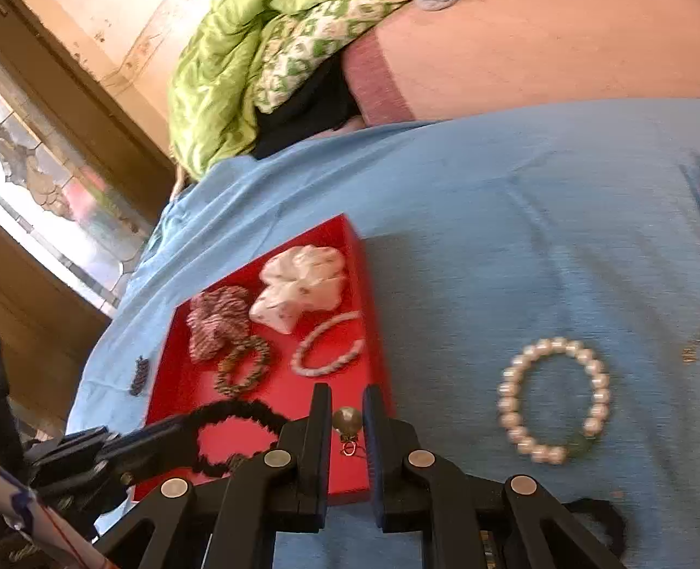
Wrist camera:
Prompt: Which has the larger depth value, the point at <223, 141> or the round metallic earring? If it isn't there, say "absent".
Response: the point at <223, 141>

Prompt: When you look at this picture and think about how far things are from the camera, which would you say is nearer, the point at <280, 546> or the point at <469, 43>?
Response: the point at <280, 546>

